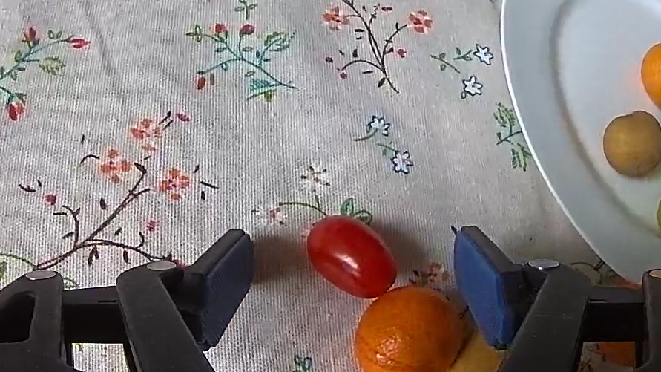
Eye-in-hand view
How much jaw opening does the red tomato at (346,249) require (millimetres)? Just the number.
20
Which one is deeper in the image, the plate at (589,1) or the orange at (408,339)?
plate
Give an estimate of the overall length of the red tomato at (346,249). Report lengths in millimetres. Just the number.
29
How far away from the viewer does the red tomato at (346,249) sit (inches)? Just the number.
6
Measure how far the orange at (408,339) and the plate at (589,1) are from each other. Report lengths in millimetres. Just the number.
198
